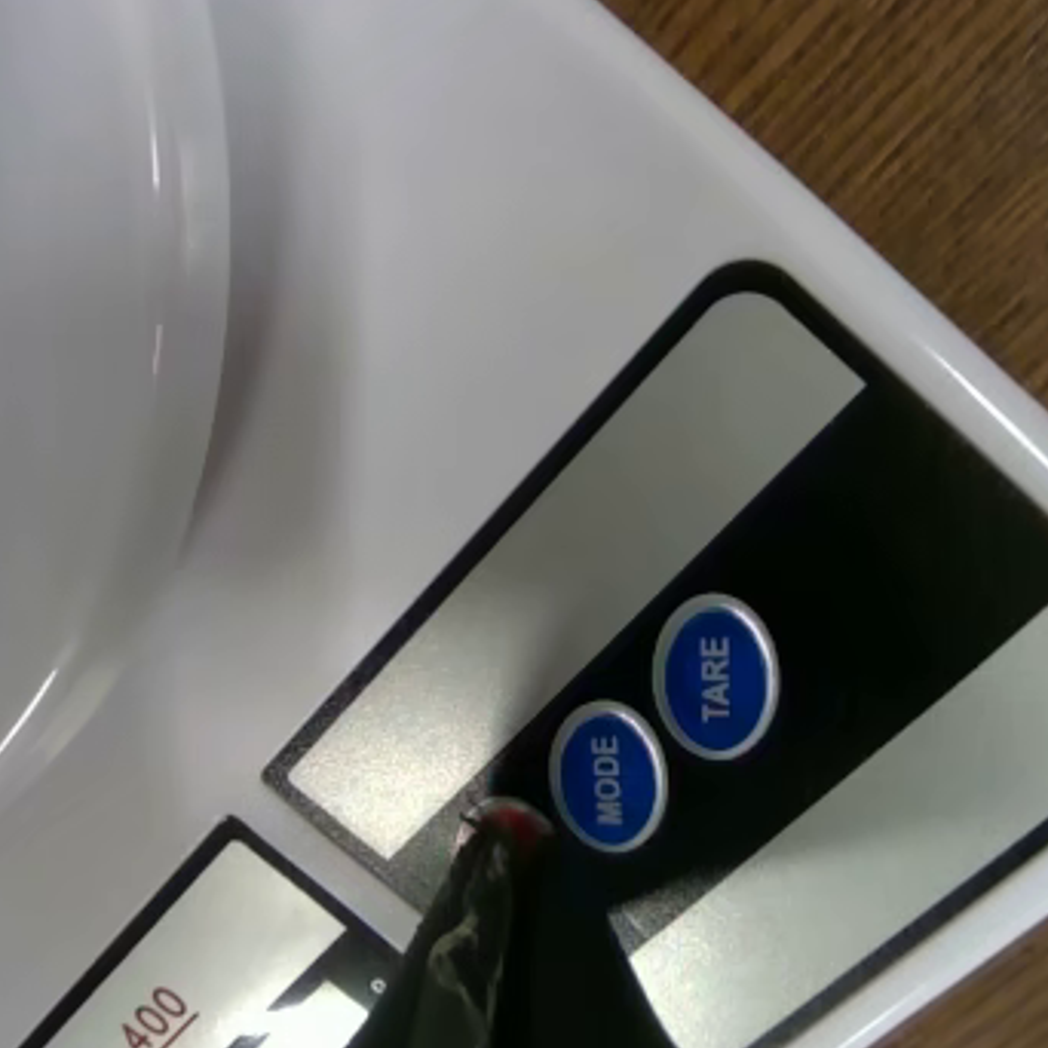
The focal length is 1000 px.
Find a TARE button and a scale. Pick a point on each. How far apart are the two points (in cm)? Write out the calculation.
TARE button: at (715, 675), depth ≈ 8.8 cm
Scale: at (608, 415), depth ≈ 8.4 cm
Difference in the image plane ≈ 2.5 cm
Depth difference = 8.8 − 8.4 = 0.4 cm
Distance = √(difference in the image plane² + depth difference²) = √(2.5² + 0.4²) = 2.5 cm
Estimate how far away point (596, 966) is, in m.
0.066
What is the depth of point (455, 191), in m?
0.083
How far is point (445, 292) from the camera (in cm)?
8.5
